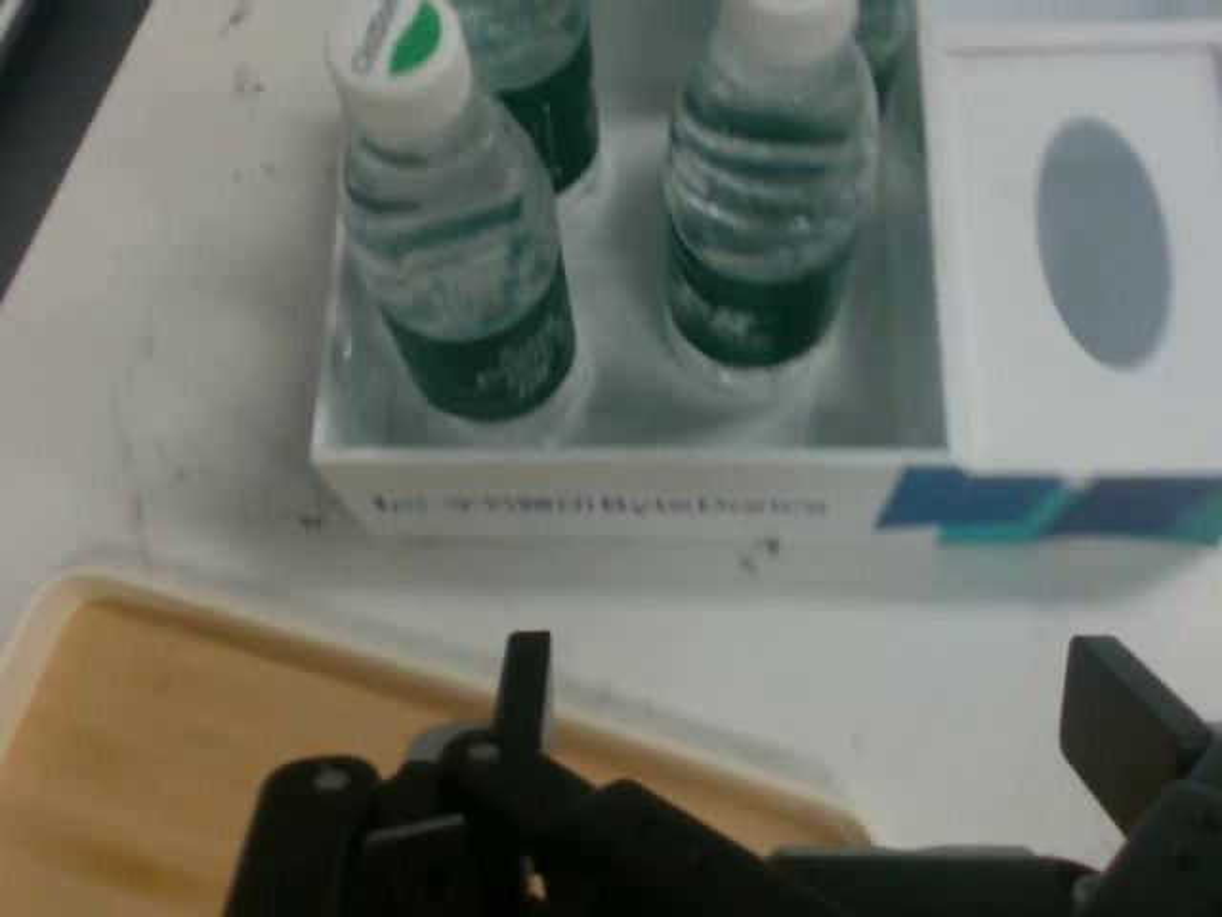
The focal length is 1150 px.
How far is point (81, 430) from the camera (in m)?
0.427
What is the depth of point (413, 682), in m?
0.385
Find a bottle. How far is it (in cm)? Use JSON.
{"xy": [447, 201], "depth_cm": 29.5}
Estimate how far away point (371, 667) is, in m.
0.387
